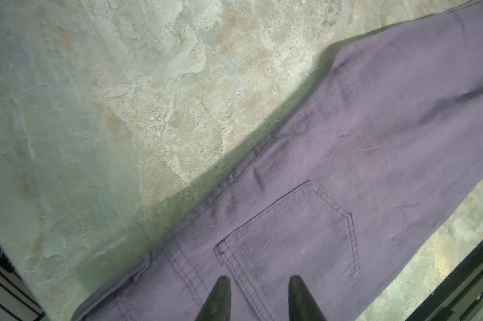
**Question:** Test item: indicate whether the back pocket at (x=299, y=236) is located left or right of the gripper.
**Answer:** Right

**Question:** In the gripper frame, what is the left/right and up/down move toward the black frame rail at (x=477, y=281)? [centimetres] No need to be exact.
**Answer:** Right 32 cm, then down 17 cm

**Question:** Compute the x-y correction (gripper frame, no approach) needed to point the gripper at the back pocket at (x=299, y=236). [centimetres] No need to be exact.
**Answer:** Right 4 cm, then down 5 cm

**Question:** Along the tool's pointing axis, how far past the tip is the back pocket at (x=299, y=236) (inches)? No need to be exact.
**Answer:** ~3 in

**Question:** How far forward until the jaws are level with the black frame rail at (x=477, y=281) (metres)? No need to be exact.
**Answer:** ~0.12 m

